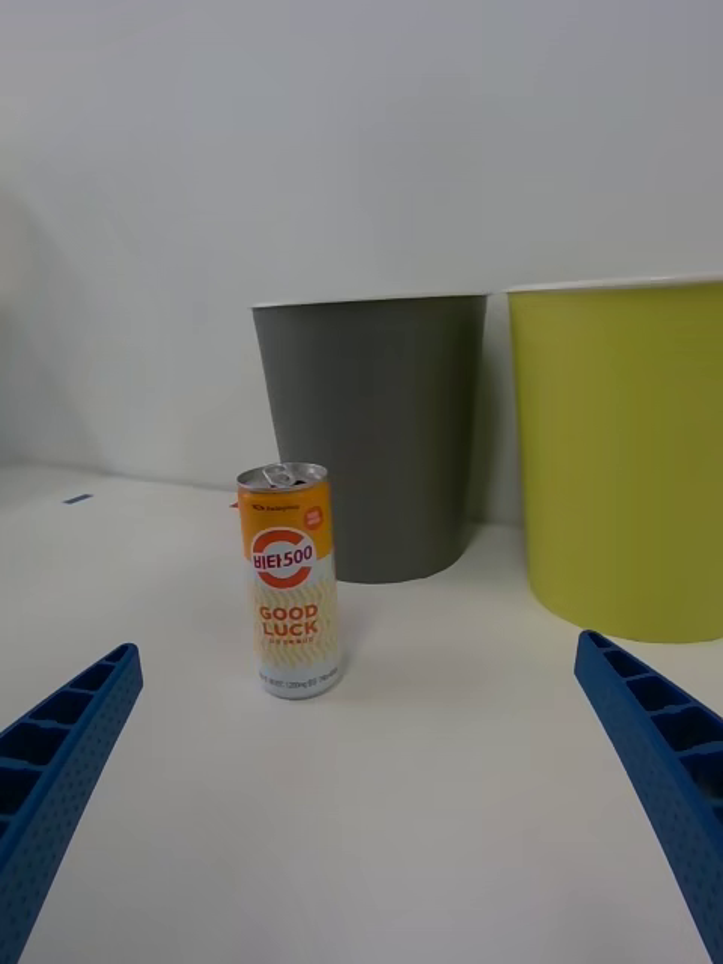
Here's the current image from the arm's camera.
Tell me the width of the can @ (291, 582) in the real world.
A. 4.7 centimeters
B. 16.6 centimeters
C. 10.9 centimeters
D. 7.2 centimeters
A
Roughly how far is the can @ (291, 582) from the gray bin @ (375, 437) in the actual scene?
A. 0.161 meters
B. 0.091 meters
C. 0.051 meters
A
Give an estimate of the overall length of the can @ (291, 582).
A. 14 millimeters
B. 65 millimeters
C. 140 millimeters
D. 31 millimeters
C
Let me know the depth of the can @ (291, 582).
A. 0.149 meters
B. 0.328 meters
B
